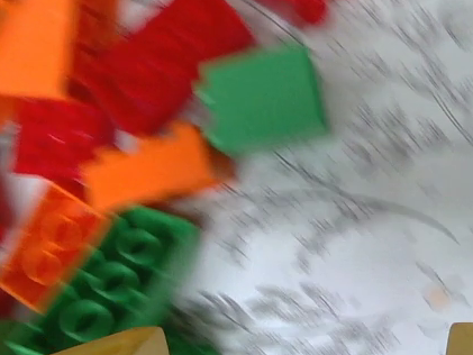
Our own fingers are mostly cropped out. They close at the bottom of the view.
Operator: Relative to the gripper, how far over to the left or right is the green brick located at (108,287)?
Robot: Maybe 69 mm left.
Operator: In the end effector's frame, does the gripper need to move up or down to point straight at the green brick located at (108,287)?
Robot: Go down.
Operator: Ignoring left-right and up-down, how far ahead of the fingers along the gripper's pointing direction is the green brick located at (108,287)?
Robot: Roughly 55 mm.
